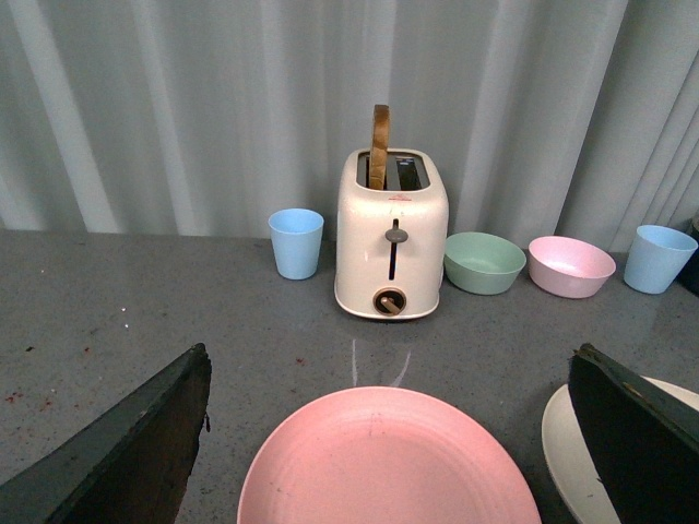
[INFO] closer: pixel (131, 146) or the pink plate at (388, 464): The pink plate at (388, 464).
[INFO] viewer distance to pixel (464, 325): 564 mm.
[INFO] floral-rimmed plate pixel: Not visible.
